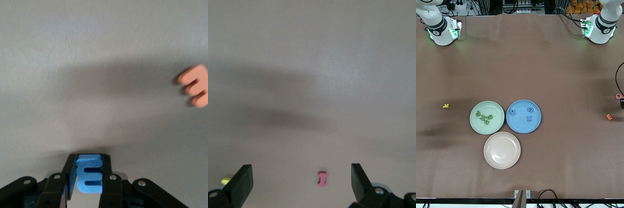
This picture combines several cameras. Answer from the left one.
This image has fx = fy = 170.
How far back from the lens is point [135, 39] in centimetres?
about 13.9 centimeters
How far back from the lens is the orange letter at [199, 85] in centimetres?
about 13.8 centimeters
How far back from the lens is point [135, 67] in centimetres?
about 14.4 centimeters
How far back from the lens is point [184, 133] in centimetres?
about 15.4 centimeters
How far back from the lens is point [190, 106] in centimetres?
about 14.9 centimeters
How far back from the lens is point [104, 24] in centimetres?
about 13.7 centimeters
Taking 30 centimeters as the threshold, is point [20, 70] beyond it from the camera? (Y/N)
N
